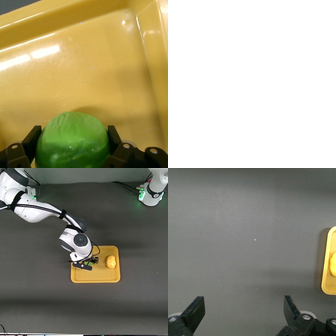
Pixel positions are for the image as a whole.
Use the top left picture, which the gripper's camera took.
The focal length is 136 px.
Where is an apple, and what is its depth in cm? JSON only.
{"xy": [72, 139], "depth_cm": 10.8}
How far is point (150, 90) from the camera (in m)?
0.165
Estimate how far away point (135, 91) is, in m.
0.168
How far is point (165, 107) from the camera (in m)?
0.156
